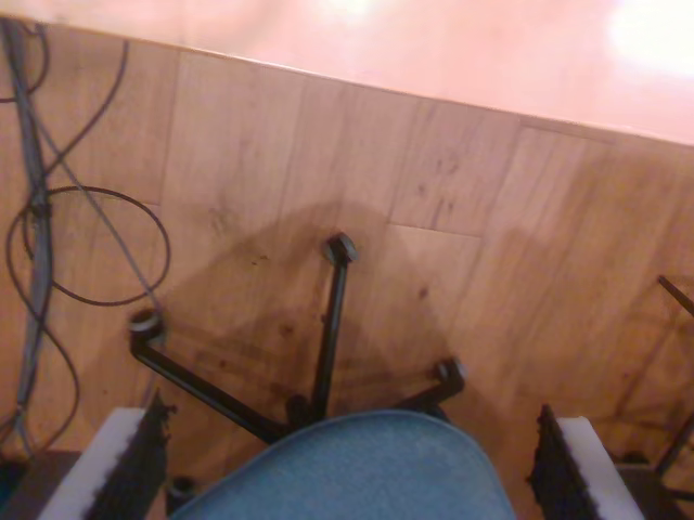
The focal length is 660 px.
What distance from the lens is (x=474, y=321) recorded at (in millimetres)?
706

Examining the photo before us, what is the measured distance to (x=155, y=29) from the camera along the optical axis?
0.918 ft

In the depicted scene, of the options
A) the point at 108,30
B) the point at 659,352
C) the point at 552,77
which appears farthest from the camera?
the point at 659,352

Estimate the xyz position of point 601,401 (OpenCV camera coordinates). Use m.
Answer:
(0.284, 0.166, 0.767)

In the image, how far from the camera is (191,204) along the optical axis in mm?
622

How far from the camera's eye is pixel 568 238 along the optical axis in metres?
0.65

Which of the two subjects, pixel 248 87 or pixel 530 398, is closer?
pixel 248 87

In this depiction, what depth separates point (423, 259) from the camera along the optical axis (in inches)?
26.52

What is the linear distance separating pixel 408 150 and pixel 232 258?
0.678 feet

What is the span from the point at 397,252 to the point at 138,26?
0.42 m

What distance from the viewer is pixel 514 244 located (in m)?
0.66

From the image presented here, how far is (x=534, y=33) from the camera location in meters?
0.32

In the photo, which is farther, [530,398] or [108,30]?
[530,398]

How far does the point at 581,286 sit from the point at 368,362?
24.1 centimetres

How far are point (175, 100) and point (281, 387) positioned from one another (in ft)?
1.14

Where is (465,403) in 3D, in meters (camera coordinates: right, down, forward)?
(0.126, 0.168, 0.758)

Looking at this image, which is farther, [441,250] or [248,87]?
[441,250]

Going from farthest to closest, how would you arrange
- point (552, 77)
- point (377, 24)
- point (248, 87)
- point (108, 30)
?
point (248, 87) → point (552, 77) → point (377, 24) → point (108, 30)

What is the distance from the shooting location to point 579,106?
1.131 ft

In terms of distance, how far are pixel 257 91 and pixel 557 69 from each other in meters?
0.29

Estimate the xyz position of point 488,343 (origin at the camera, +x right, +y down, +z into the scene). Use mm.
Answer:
(145, 95, 722)

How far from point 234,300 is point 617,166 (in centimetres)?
39.6

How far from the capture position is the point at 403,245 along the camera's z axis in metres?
0.67
